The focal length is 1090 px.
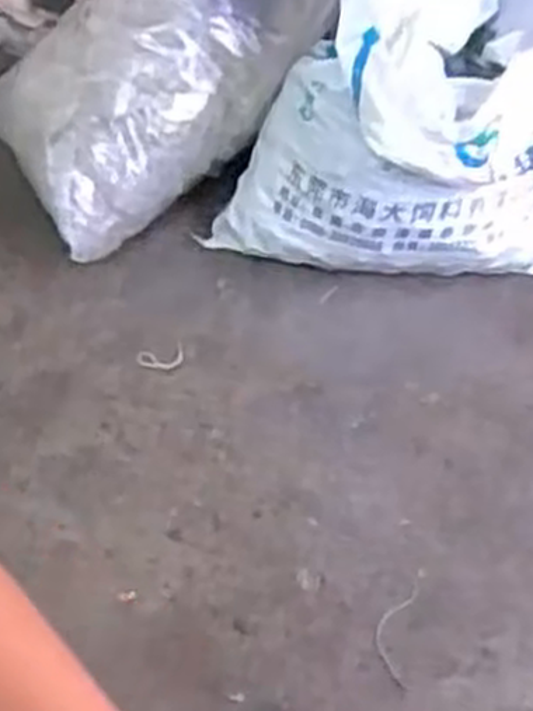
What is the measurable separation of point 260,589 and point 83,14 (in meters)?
1.034

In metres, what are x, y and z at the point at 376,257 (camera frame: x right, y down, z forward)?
(0.175, -0.156, 1.816)

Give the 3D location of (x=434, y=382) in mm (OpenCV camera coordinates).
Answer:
(257, 43, 1732)

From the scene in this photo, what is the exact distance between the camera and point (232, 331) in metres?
1.769

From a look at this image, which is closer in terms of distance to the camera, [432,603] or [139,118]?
[432,603]

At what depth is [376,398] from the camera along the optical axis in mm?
1710

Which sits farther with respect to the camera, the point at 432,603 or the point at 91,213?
the point at 91,213

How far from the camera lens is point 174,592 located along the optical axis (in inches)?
58.73

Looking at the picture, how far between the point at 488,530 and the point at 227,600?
382 millimetres

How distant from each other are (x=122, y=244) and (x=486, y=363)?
2.048 ft

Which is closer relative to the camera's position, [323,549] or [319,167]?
[323,549]

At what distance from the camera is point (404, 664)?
1.427 meters

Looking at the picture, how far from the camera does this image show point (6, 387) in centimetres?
171.7

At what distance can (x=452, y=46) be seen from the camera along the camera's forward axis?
1.780m

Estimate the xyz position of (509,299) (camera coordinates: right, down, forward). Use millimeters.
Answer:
(395, -89, 1857)

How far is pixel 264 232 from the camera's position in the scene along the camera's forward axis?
1852mm

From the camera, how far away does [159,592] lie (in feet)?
4.888

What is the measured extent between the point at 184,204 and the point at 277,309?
26.9 cm

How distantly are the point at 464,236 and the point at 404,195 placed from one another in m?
0.132

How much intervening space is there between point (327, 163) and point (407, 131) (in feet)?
0.473

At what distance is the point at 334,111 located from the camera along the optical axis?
5.643 feet
